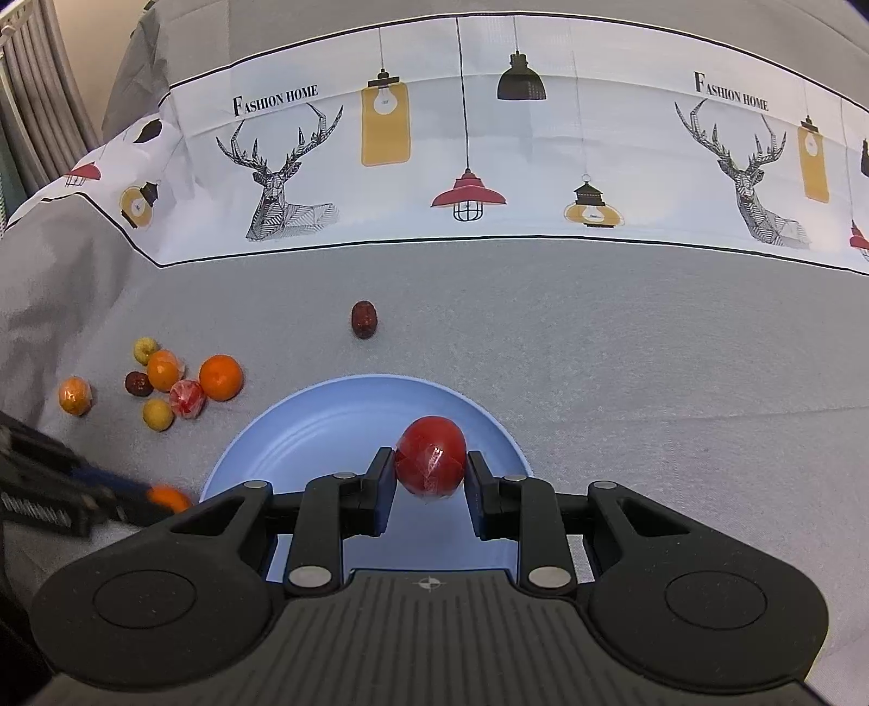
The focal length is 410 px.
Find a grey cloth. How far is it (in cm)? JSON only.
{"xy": [625, 337], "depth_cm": 29.2}
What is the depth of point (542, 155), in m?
0.42
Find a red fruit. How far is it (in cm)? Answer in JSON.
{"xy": [430, 456], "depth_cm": 13.8}
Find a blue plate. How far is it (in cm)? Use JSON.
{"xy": [326, 413], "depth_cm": 26.6}
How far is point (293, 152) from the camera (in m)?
0.47
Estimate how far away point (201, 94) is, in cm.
42.6
